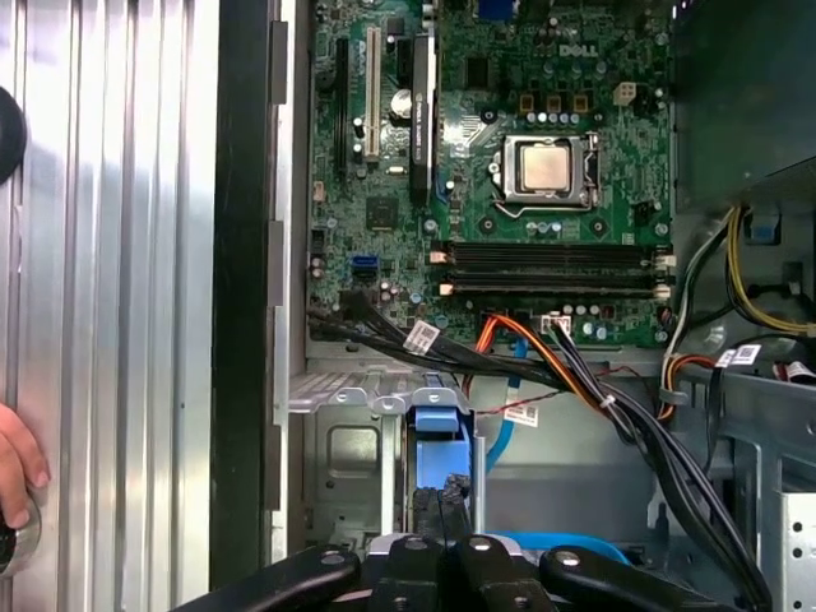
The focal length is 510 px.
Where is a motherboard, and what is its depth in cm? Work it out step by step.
Location: (491, 137)
Edge pixels: (313, 174), (668, 174)
Size in the image = 668 - 313 = 355 px
Actual size ≈ 24.1 cm
Distance = focal length × actual size / size in the image = 510 × 24.1 / 355 = 34.6 cm
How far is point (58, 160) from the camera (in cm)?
35.8
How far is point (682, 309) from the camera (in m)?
0.333
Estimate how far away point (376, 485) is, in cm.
35.2
